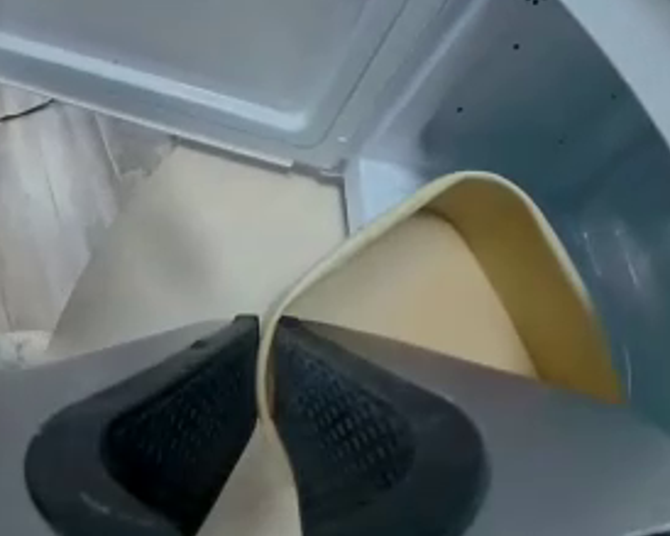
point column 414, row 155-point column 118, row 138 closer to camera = Point column 414, row 155.
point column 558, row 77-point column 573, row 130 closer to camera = Point column 558, row 77.
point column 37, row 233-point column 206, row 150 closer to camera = Point column 206, row 150.
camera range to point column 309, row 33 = 18.2 cm.
